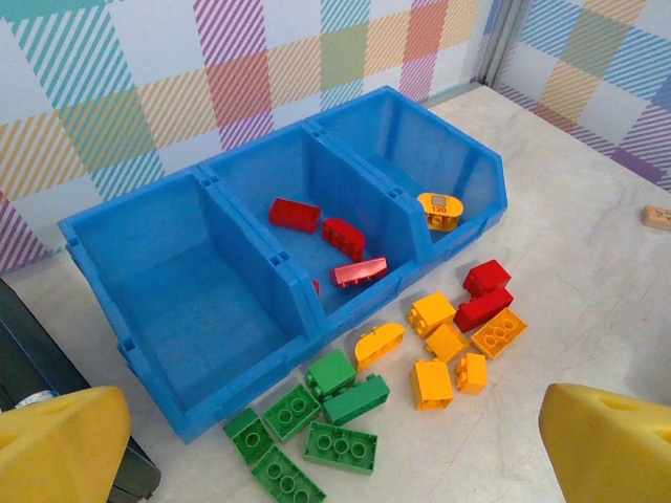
Could you tell me whether the blue tray would fit into a gap 50 cm wide? (yes/no)
Answer:
yes
Estimate, in the real 3D scene, the distance from the small tan block at (658, 217) to the black case at (31, 367).
Answer:
approx. 74.5 cm
Camera distance of the small tan block?
Answer:
approx. 58.9 cm
Guess how far the black case is from the lens.
Answer:
approx. 21.7 cm
